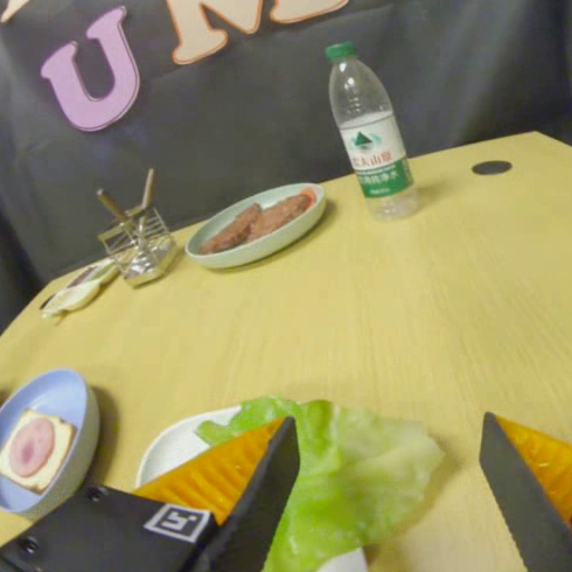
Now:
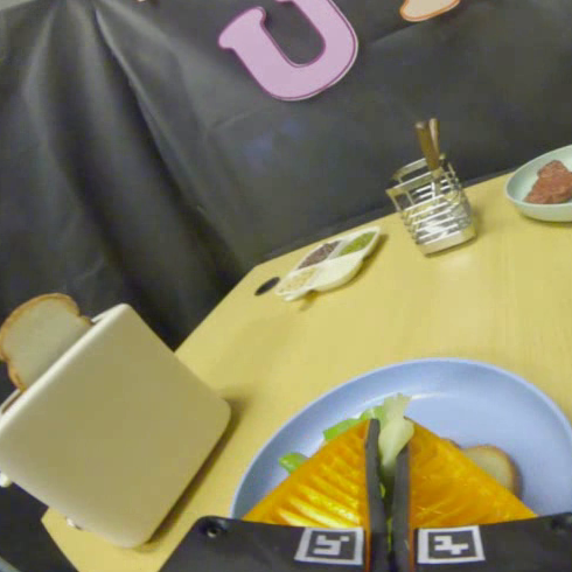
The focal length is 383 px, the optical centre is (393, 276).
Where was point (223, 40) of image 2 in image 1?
[44, 70]
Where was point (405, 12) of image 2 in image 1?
[177, 55]
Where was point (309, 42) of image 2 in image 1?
[104, 78]
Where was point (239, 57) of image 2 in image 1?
[53, 88]
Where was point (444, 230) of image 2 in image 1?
[141, 268]
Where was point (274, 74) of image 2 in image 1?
[76, 105]
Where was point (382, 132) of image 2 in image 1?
[146, 165]
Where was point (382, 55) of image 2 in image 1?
[162, 91]
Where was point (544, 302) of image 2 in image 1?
[157, 339]
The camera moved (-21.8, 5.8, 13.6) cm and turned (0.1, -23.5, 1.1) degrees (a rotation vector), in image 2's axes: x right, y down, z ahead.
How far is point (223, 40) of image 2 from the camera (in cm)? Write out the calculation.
Match in image 1: (44, 70)
Lens distortion: too large to triangulate
Depth: about 68.7 cm
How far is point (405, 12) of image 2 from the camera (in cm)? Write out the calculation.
Match in image 1: (177, 55)
Lens distortion: too large to triangulate
Depth: about 57.4 cm
